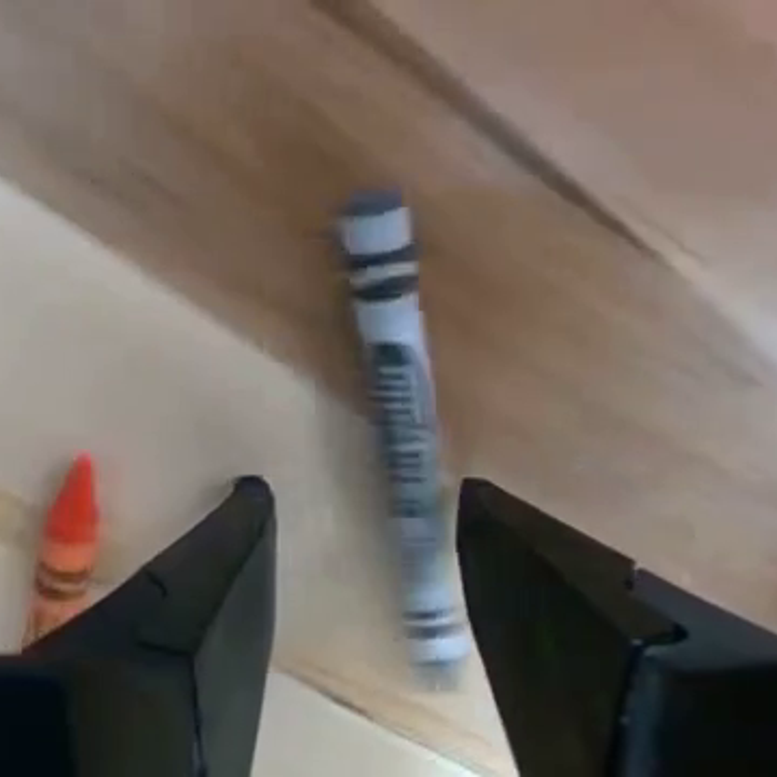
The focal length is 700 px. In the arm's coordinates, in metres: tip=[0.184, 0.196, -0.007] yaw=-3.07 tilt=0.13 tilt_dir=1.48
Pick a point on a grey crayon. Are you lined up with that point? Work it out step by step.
Grey crayon: at (396, 452)
Going straight down, the gripper lands at: (378, 490)
Offset right in the picture ≈ 0.003 m
Offset up in the picture ≈ 0.008 m
Picture right, in the arm's axes = (cos(yaw), sin(yaw)) = (cos(-3.07), sin(-3.07)) = (-0.997, -0.072)
Picture up, in the arm's axes = (-sin(yaw), cos(yaw)) = (0.072, -0.997)
Move = offset right × picture right + offset up × picture up = 0.003 × (-0.997, -0.072) + 0.008 × (0.072, -0.997) = (-0.002, -0.008) m
Target = tip + move = (0.184, 0.196) + (-0.002, -0.008) = (0.182, 0.188) m
Length of the move = √((-0.002)² + (-0.008)²) = 0.008 m
Lined up (within 0.02 m)? 0.008 < 0.02, so yes
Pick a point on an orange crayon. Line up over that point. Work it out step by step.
Orange crayon: at (67, 549)
Going straight down, the gripper lands at: (378, 490)
Offset right in the picture ≈ -0.049 m
Offset up in the picture ≈ -0.007 m
Picture right, in the arm's axes = (cos(yaw), sin(yaw)) = (cos(-3.07), sin(-3.07)) = (-0.997, -0.072)
Picture up, in the arm's axes = (-sin(yaw), cos(yaw)) = (0.072, -0.997)
Move = offset right × picture right + offset up × picture up = -0.049 × (-0.997, -0.072) + (-0.007) × (0.072, -0.997) = (0.048, 0.011) m
Target = tip + move = (0.184, 0.196) + (0.048, 0.011) = (0.232, 0.207) m
Length of the move = √(0.048² + 0.011²) = 0.049 m
Lined up before the move (within 0.02 m)? 0.049 ≥ 0.02, so no
